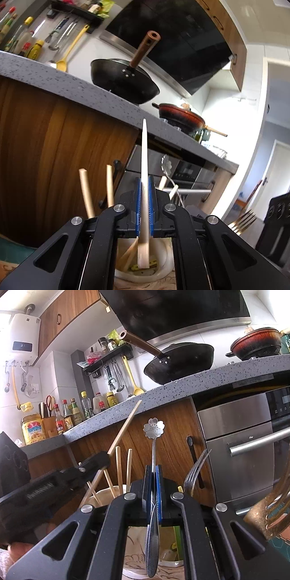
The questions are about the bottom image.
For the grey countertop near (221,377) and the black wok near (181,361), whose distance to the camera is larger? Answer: the black wok
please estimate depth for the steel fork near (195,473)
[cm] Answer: 14.1 centimeters
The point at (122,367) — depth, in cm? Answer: 89.4 centimeters
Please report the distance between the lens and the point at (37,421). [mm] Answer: 677 millimeters
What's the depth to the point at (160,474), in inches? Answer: 4.1 inches
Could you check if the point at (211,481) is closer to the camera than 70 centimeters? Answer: yep
